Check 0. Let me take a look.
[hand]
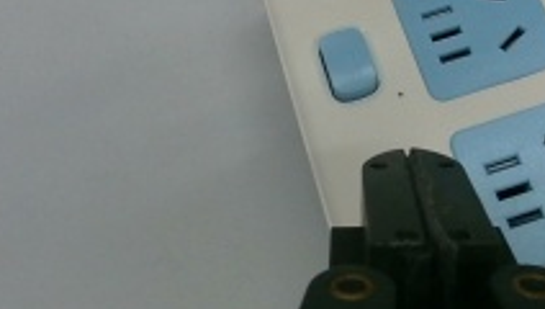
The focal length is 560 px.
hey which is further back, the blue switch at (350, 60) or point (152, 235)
Point (152, 235).
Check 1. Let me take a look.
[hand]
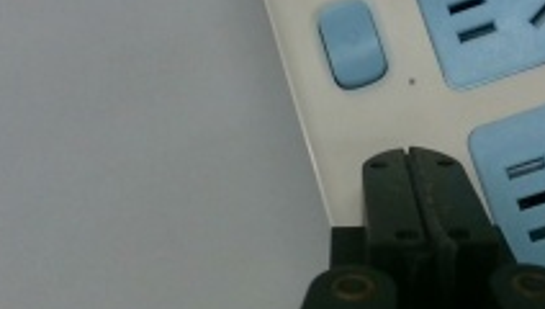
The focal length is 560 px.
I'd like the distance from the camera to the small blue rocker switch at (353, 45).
115 mm.
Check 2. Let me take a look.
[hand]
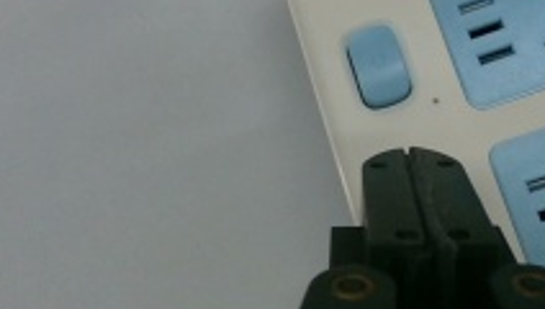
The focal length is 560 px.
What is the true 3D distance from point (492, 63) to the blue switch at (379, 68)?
25 mm.
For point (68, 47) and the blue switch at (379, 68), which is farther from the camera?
Point (68, 47).
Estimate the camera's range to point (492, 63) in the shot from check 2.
115 mm.
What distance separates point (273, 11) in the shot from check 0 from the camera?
146 mm.
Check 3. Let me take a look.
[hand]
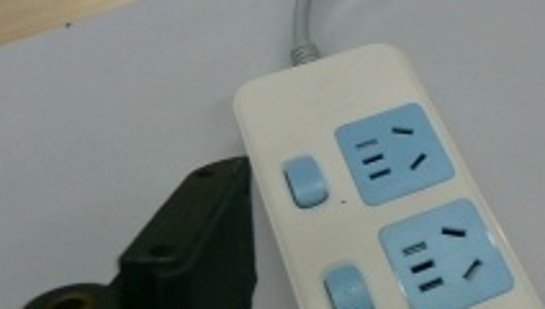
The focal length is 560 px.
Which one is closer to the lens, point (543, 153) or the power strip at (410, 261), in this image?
The power strip at (410, 261).
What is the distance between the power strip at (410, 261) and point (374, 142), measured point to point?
45 mm.
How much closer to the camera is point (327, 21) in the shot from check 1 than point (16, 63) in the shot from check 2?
74 mm.
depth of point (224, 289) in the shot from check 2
154 mm.
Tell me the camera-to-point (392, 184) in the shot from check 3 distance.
187 mm.
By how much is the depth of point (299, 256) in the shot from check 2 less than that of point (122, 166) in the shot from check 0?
25 mm.
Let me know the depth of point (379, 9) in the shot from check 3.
270 mm.
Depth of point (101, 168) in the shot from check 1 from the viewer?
163 mm.
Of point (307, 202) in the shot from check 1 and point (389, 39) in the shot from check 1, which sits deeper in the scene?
Point (307, 202) in the shot from check 1.
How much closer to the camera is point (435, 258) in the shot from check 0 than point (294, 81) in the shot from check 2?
89 mm.
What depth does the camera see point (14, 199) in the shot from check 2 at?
180 mm.
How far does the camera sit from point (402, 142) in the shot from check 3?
195 mm.
